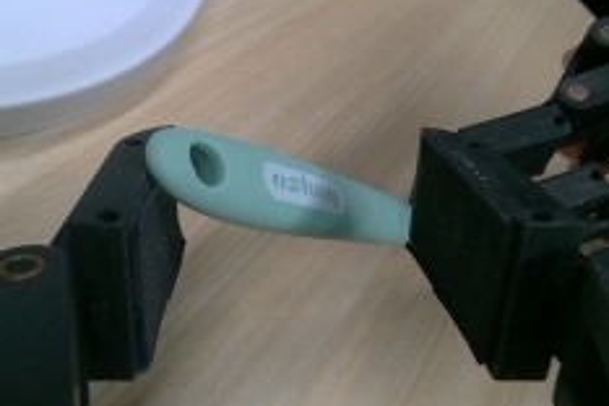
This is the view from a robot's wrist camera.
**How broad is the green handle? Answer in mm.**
13 mm.

